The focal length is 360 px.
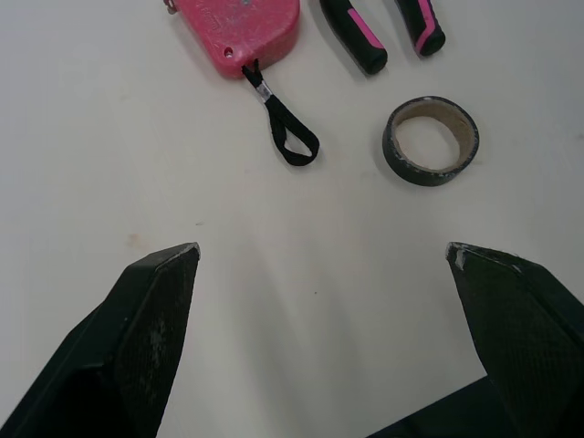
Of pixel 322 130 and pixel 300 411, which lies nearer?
pixel 300 411

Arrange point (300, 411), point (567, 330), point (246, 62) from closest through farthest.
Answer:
point (567, 330)
point (300, 411)
point (246, 62)

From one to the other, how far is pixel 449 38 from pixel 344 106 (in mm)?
68

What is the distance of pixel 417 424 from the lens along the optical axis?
0.501ft

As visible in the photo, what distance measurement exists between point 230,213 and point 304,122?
2.31 inches

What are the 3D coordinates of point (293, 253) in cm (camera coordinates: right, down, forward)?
(-0.1, 1.5, 16.7)

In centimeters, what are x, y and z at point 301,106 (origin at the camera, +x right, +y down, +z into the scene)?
(0.3, -5.8, 18.3)

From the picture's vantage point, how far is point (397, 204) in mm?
172

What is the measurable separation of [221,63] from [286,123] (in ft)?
0.146

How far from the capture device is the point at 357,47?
0.178 m

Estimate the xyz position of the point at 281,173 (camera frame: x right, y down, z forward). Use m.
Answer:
(-0.007, -0.023, 0.176)

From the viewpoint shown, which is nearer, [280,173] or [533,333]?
[533,333]

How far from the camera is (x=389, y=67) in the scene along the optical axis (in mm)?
186

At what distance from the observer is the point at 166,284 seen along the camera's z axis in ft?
0.252

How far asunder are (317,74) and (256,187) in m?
0.068

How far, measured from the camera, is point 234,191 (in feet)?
0.570

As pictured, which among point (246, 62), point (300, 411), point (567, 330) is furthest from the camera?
point (246, 62)

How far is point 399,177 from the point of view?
174 millimetres

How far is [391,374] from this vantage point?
15.7 cm

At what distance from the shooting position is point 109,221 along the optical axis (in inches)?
6.73

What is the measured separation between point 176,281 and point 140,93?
0.140 meters

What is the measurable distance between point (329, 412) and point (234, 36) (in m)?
0.181
